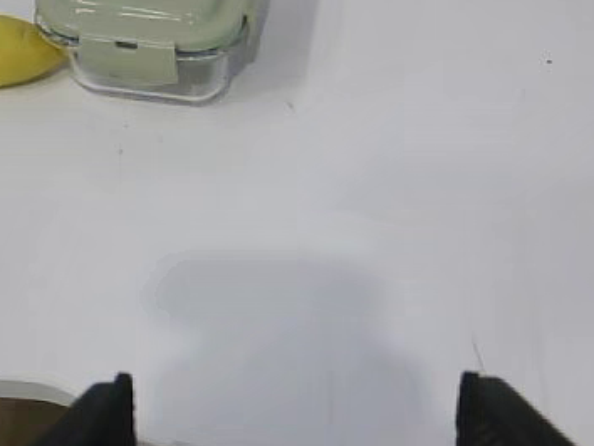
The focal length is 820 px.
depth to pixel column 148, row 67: 399 mm
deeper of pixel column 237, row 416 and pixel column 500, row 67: Pixel column 500, row 67
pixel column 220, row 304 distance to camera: 361 mm
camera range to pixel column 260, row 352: 346 mm
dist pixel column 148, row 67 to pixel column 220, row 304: 122 mm
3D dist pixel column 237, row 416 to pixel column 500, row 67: 254 mm
